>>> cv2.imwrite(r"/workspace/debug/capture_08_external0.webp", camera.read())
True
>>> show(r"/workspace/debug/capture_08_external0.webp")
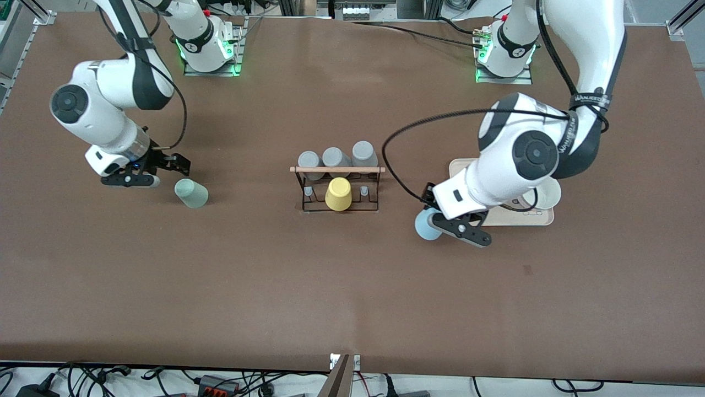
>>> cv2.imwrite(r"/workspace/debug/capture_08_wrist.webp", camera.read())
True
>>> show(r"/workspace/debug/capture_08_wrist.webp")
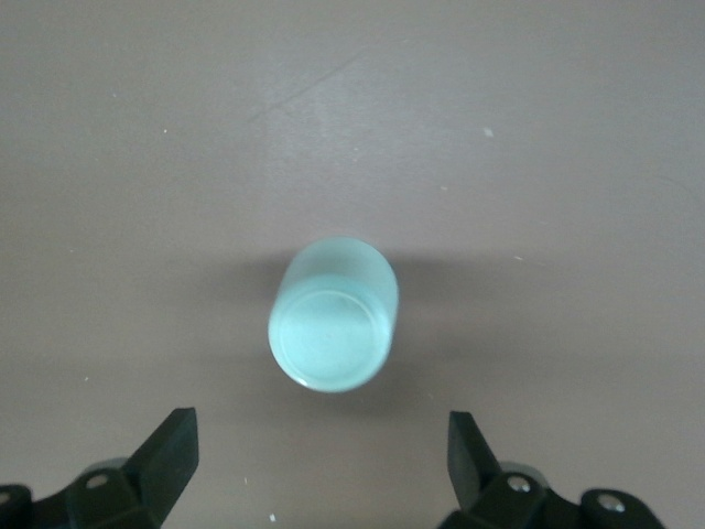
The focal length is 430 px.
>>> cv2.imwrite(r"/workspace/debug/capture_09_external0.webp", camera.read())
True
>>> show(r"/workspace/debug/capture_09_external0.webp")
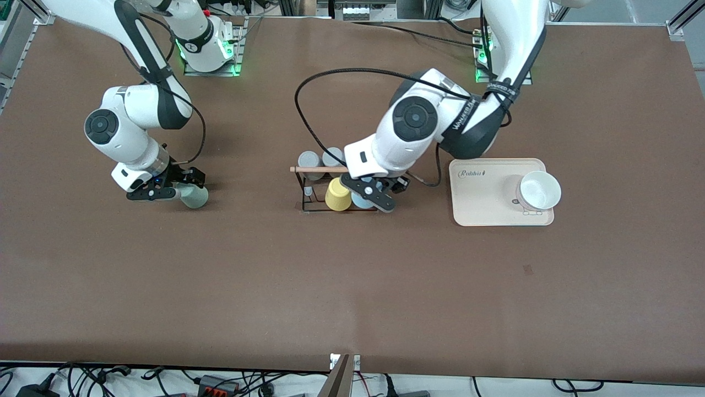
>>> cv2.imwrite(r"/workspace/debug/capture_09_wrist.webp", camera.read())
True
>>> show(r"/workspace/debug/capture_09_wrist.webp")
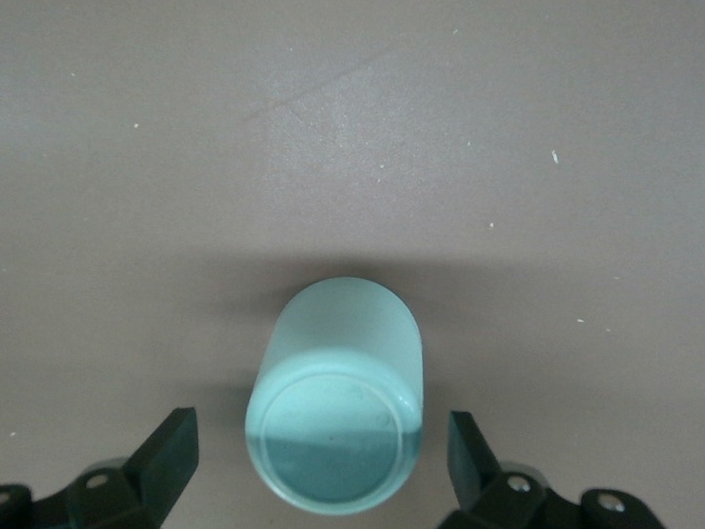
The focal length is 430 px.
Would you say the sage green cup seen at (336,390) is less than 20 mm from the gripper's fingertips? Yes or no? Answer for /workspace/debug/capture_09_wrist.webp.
no
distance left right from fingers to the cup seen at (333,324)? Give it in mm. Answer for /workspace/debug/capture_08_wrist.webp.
right by 1 mm
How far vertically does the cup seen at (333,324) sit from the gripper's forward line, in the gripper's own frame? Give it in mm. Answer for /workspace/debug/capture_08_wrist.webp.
up by 29 mm
